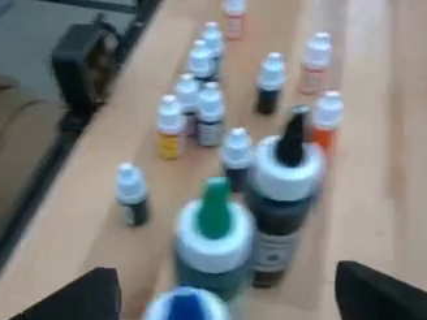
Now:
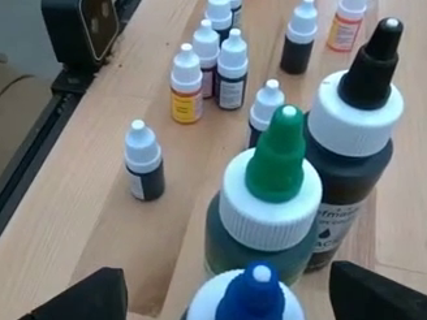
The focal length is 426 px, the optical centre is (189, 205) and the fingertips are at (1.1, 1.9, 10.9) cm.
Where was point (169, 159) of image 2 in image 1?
[156, 190]
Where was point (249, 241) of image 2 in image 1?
[198, 266]
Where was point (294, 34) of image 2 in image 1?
[264, 83]
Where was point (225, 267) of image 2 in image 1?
[184, 284]
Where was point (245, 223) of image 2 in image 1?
[193, 253]
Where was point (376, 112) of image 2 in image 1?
[298, 169]
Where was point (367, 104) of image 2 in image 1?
[292, 163]
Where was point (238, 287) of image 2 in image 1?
[173, 303]
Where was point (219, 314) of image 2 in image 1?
[169, 317]
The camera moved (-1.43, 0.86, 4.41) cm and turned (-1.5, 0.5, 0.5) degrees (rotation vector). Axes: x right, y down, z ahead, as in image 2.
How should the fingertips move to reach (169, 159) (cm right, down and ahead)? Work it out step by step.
Same point in image 1: (156, 190)
Lens distortion: small
With the camera's turn undone = (156, 190) rotated by (1.5, -0.5, -0.5) degrees = (152, 179)
Disparity in y = 179 - 159 = 20 px
Pixels from centre = 179 - 205 = -26 px
Depth = (focal length * move down - pixels from centre * move ahead) / disparity = (426 * 0.86 - (-26) * 4.41) / 20 = (366.36 - (-114.66)) / 20 = 481.02 / 20 = 24.1 cm
Right of the camera = (x - centre x) * depth / focal length = (169 - 189) * 24.1 / 426 = -1.1 cm
Down from the camera = (y - centre y) * depth / focal length = (159 - 205) * 24.1 / 426 = -2.6 cm
Offset = (right, down, depth) - fingertips = (-1.1, -2.6, 24.1) - (1.1, 1.9, 10.9) = (-2.2, -4.5, 13.2) cm
Would the fingertips close on that exact spot? no
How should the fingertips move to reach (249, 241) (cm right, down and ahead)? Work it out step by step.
Same point in image 1: (198, 266)
Lens distortion: small
With the camera's turn undone = (198, 266) rotated by (1.5, -0.5, -0.5) degrees = (195, 255)
Disparity in x = 195 - 249 = -54 px
Pixels from centre = 195 - 189 = 6 px
Depth = (focal length * move right - pixels from centre * move ahead) / disparity = (426 * (-1.43) - 6 * 4.41) / (-54) = (-609.18 - 26.46) / (-54) = -635.64 / (-54) = 11.8 cm
Right of the camera = (x - centre x) * depth / focal length = (249 - 189) * 11.8 / 426 = 1.7 cm
Down from the camera = (y - centre y) * depth / focal length = (241 - 205) * 11.8 / 426 = 1.0 cm
Offset = (right, down, depth) - fingertips = (1.7, 1.0, 11.8) - (1.1, 1.9, 10.9) = (0.6, -0.9, 0.9) cm
Would the fingertips close on that exact spot? maybe
